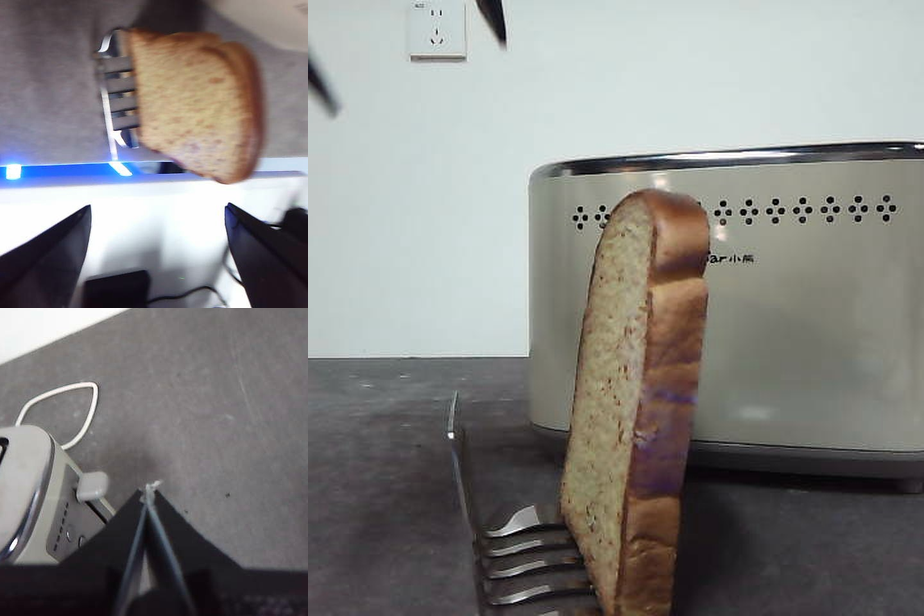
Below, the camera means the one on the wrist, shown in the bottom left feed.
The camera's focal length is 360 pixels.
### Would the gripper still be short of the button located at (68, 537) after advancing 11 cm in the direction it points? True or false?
True.

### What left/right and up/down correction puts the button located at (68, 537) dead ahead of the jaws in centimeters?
left 7.0, down 12.5

